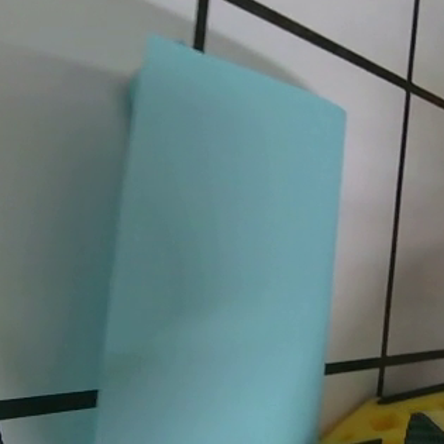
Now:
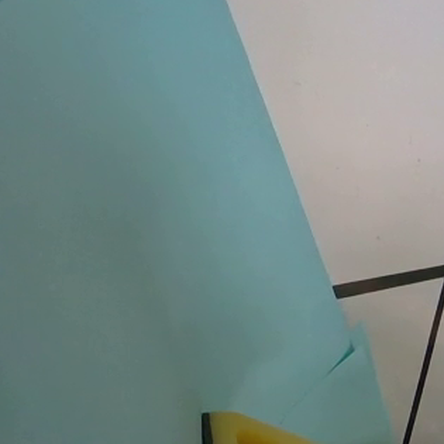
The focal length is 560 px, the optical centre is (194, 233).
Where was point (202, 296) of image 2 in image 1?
[196, 364]
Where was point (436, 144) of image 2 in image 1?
[359, 257]
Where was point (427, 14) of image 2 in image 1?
[342, 163]
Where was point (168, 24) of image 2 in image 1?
[174, 162]
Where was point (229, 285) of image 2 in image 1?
[215, 357]
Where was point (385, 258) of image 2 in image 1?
[330, 347]
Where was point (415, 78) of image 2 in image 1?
[338, 207]
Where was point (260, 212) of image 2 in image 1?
[235, 300]
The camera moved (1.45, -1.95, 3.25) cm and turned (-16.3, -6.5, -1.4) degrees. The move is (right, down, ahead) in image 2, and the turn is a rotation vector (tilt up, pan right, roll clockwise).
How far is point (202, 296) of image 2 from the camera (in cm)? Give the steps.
Match in image 1: (196, 364)
Lens distortion: small
With the camera's turn undone = (196, 364) rotated by (16.3, 6.5, 1.4) degrees = (258, 203)
Shift in y = 203 - 296 = -93 px
Pixels from centre = 203 - 233 = -30 px
Depth = (focal length · move down - pixels from centre · move ahead) / shift = (560 · (-1.95) - (-30) · 3.25) / (-93) = (-1092 - (-97.5)) / (-93) = -994.5 / (-93) = 10.7 cm
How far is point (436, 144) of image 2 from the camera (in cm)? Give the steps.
Match in image 1: (359, 257)
Lens distortion: small
With the camera's turn undone = (359, 257) rotated by (16.3, 6.5, 1.4) degrees = (438, 98)
Shift in y = 98 - 144 = -46 px
Pixels from centre = 98 - 233 = -135 px
Depth = (focal length · move down - pixels from centre · move ahead) / shift = (560 · (-1.95) - (-135) · 3.25) / (-46) = (-1092 - (-438.75)) / (-46) = -653.25 / (-46) = 14.2 cm
